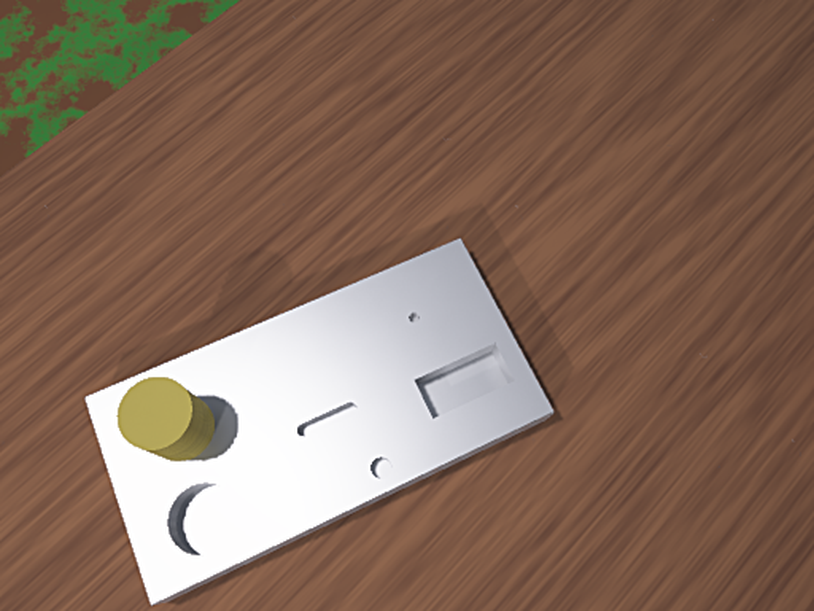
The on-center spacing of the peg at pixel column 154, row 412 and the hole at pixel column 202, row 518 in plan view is 1.6 inches.
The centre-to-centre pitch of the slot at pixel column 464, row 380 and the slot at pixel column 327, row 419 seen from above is 2.6 inches.
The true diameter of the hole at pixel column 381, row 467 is 0.4 inches.
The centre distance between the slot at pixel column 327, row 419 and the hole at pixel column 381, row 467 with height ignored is 1.3 inches.
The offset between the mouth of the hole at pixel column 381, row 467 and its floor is 0.3 inches.
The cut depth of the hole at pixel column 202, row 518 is 0.6 inches.
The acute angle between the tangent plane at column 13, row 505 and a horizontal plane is 0°.
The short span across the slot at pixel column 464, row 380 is 0.8 inches.
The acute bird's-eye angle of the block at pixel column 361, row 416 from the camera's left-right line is 25°.
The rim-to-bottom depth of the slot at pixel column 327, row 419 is 0.3 inches.
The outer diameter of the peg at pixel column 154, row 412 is 1.2 inches.
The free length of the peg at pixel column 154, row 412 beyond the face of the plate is 1.4 inches.
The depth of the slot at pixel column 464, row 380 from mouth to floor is 0.6 inches.
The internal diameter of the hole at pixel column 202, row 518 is 1.2 inches.
